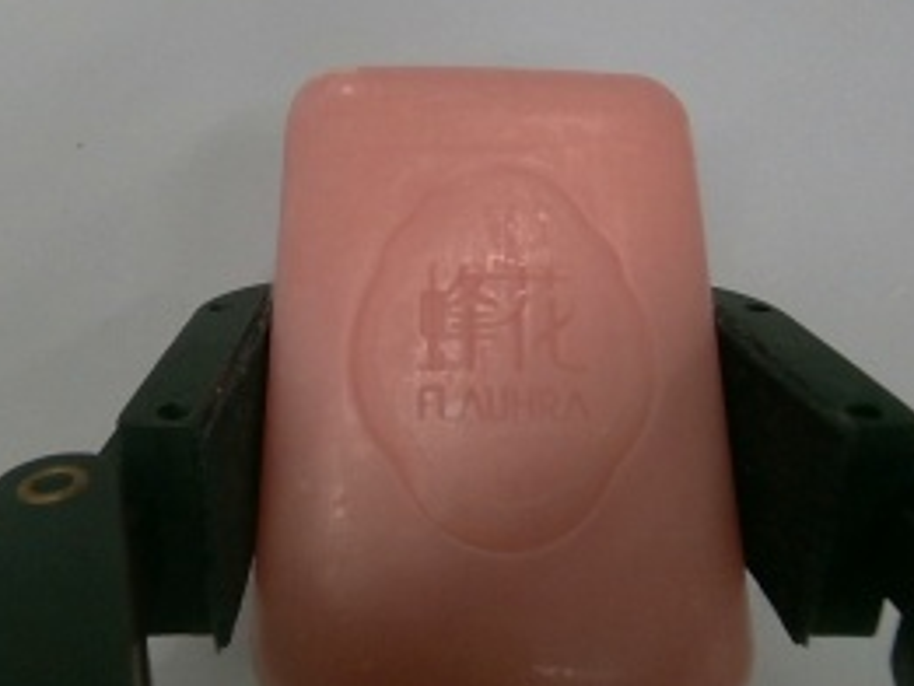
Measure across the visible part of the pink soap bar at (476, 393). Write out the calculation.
Real size: about 4.8 cm
Edges: (271, 393), (719, 393)
Size in the image = 719 - 271 = 448 px
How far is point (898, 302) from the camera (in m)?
0.12
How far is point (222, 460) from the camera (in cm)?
7.2
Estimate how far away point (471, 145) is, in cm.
8.5
